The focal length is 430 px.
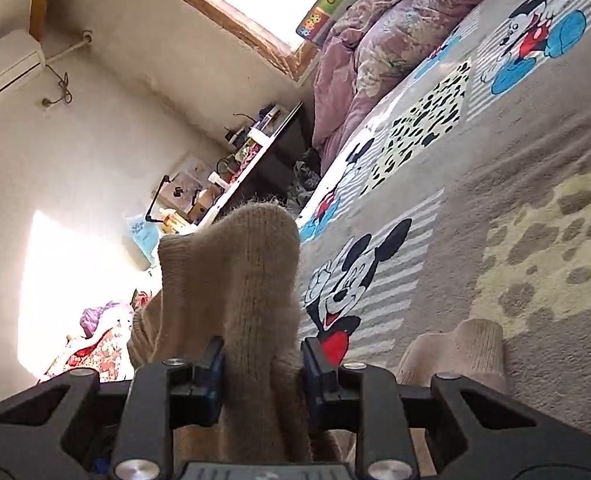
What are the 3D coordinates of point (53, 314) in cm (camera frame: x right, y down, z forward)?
(-106.1, 32.8, 166.0)

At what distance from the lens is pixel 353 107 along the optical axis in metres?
1.437

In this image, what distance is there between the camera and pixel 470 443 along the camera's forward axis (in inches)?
2.46

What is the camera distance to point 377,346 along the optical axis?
37.7 cm

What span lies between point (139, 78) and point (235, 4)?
0.834m

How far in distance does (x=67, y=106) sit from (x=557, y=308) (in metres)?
2.452

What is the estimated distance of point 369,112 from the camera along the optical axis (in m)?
1.342

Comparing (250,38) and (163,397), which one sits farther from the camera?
(250,38)

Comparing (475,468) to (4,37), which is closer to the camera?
(475,468)

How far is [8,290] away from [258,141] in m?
1.321

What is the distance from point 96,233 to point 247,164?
79.7 centimetres

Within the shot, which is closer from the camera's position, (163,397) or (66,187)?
(163,397)

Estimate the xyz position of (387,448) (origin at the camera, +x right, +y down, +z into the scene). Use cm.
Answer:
(1.5, 3.4, 6.3)

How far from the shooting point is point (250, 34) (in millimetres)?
1825

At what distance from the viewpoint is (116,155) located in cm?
210.7

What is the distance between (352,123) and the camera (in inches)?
56.68

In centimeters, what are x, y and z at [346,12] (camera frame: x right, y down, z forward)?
(20.7, -86.0, 146.5)

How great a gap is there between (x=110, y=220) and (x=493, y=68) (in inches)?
72.25

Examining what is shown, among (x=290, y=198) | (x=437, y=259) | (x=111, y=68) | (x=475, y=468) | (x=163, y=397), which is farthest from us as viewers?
(x=111, y=68)

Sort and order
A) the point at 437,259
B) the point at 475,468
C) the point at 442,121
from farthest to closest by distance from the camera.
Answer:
the point at 442,121 > the point at 437,259 > the point at 475,468

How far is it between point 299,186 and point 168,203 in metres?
0.643

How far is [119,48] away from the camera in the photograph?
218.7 centimetres

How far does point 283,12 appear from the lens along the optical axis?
5.675ft
